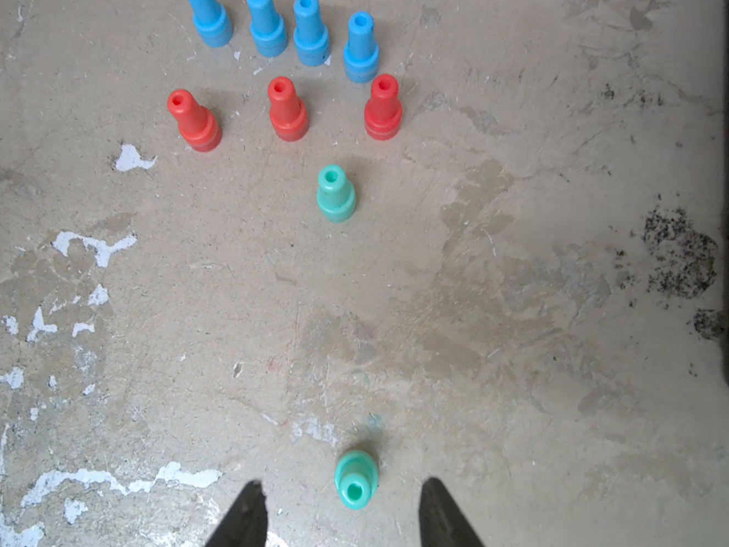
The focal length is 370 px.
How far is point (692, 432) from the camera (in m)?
0.223
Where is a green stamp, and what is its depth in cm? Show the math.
Location: (354, 479)
Opposite edges: (334, 479), (378, 479)
Apparent span = 378 − 334 = 44 px
Physical span ≈ 2.4 cm
Distance from the camera = focal length × physical span ÷ apparent span = 370 × 2.4 ÷ 44 = 20.2 cm
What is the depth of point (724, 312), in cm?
23.5
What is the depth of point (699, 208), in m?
0.248
